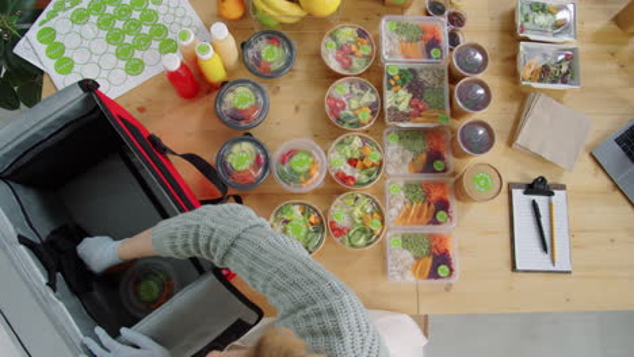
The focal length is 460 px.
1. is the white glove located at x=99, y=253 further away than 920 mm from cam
yes
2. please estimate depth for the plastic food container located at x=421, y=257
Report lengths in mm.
The camera is 1185 mm from the plastic food container located at x=421, y=257.
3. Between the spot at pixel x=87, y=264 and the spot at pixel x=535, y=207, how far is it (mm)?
1171 mm
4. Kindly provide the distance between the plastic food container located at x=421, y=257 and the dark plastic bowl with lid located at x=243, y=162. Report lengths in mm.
~521 mm
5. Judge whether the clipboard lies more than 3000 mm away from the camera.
no
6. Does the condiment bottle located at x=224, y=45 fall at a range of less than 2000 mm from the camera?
yes
